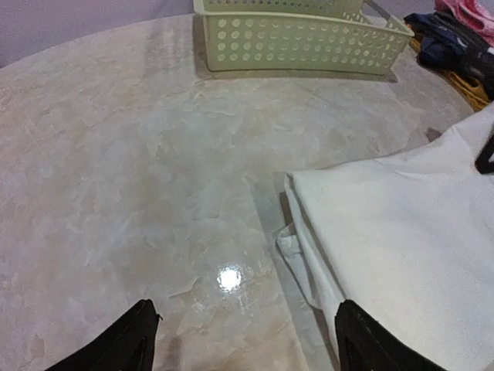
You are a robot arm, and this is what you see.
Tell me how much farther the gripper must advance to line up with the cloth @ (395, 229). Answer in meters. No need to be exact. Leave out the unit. 0.10
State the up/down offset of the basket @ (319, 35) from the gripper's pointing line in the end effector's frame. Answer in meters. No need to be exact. up by 0.13
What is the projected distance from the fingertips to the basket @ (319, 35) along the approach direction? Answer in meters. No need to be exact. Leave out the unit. 0.26
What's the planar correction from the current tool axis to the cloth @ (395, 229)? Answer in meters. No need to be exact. right by 0.13, down by 0.03
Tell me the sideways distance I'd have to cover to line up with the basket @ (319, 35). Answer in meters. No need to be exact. right by 0.09
